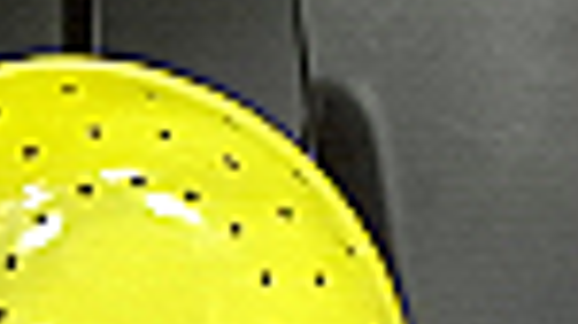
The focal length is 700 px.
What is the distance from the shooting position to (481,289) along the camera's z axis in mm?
394

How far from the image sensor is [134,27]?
1.814 feet

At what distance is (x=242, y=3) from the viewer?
511 mm

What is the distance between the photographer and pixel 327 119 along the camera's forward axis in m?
0.435

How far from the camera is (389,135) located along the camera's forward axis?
421 mm

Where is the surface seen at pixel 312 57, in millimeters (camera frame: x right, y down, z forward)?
(15, -67, 444)

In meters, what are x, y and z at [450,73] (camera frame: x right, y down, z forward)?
(0.097, -0.054, 0.414)

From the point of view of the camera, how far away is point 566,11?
1.304 feet

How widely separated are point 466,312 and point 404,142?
0.331 feet

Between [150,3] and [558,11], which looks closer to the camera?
[558,11]

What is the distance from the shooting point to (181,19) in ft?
1.754

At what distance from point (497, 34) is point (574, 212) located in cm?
11.0

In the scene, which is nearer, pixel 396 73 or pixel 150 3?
pixel 396 73

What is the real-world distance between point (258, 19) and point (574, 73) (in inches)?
8.74

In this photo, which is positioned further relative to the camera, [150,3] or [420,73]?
[150,3]

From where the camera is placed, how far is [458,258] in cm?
40.0

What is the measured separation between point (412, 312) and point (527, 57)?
16.1cm
